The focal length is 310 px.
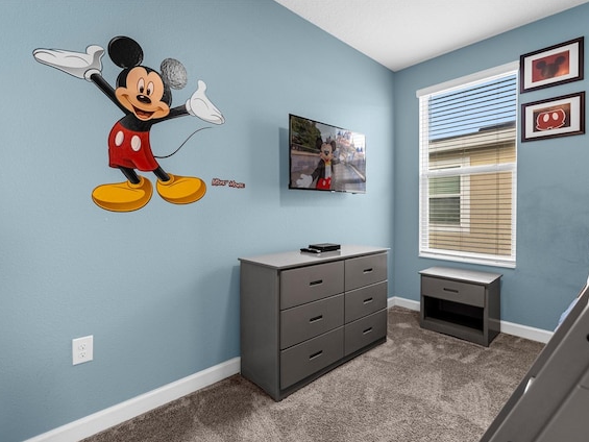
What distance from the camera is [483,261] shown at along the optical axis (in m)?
2.83

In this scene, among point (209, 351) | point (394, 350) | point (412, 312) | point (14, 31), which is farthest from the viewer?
point (412, 312)

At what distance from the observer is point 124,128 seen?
64.9 inches

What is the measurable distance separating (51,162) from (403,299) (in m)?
3.25

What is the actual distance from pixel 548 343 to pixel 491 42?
3046 mm

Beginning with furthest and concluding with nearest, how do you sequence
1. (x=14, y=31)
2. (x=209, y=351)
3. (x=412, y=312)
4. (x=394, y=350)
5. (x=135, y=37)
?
(x=412, y=312)
(x=394, y=350)
(x=209, y=351)
(x=135, y=37)
(x=14, y=31)

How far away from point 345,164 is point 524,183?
1.54 m

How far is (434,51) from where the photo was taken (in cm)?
298

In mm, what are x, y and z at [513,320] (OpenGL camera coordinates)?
(1924, -876, -2626)

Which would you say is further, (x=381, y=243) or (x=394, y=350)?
(x=381, y=243)

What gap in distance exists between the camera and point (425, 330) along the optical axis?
272cm

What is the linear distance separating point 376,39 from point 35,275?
9.92 ft

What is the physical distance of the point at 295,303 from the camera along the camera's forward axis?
6.02 feet

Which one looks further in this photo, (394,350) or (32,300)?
(394,350)

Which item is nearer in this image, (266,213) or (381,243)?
(266,213)

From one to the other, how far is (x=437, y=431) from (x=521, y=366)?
1042 mm

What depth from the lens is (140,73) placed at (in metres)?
1.68

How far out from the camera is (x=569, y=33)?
2.31m

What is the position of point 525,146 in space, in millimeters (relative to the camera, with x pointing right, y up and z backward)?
(1975, 634, -2548)

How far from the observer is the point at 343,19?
8.16ft

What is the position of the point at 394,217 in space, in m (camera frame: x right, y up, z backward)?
(1.15, 0.04, -3.48)

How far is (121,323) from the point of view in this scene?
1648mm

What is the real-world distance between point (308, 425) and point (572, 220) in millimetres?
2466
